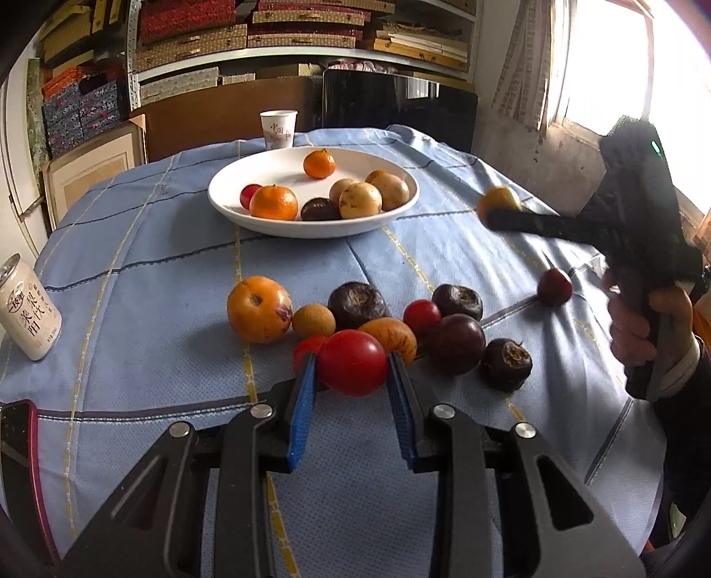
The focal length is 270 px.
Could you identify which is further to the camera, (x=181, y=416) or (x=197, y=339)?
(x=197, y=339)

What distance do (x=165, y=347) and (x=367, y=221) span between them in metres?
0.196

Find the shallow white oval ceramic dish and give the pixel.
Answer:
(231, 214)

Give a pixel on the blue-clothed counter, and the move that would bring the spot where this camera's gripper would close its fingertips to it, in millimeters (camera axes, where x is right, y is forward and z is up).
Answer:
(156, 249), offset (-214, 110, 82)

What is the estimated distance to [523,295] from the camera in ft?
0.781

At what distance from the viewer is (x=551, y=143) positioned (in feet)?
3.321

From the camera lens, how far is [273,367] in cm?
16.6

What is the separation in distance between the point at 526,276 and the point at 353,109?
3.972 feet

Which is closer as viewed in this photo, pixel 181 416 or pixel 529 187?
pixel 181 416

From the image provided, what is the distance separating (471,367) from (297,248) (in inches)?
7.23

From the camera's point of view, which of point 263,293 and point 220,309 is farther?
point 220,309

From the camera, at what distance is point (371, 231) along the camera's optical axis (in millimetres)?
287

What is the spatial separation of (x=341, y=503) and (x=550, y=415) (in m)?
0.152

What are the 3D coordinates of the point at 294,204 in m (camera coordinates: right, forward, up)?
(-0.054, 0.245, 0.084)

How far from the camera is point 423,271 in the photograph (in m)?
0.247

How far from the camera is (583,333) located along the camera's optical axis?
0.655 feet

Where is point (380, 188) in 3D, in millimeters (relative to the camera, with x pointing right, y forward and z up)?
(30, 273, 110)

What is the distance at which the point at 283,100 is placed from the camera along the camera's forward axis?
1.028 meters

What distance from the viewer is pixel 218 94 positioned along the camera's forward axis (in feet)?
2.913

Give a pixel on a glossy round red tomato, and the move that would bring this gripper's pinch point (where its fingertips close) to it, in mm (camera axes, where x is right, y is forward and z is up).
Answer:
(352, 363), offset (1, -21, 6)
